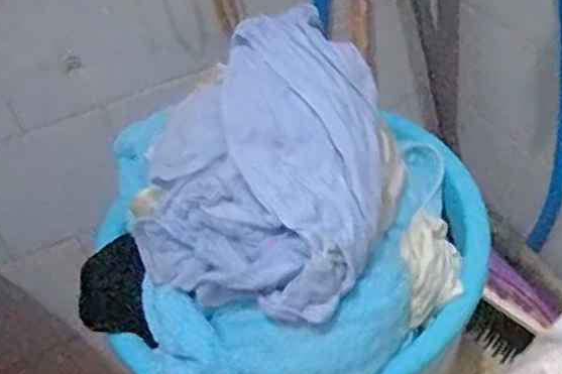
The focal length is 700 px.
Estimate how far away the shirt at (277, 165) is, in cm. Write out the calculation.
Endpoints: (298, 6), (298, 324)
Actual span ≈ 23.4 cm
Span in the image = 324 − 6 = 318 px
Depth = focal length × actual span / span in the image = 700 × 23.4 / 318 = 51.5 cm
